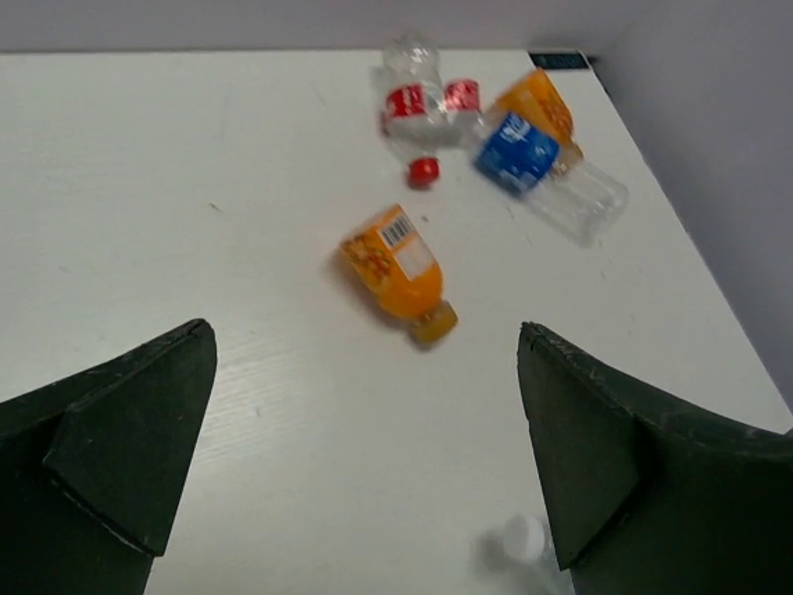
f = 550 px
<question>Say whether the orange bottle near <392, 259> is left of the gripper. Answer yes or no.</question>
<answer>No.</answer>
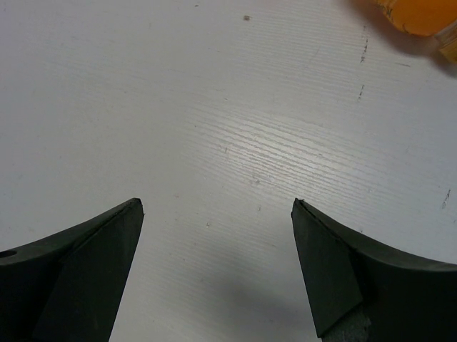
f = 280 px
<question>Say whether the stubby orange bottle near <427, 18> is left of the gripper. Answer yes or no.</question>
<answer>No.</answer>
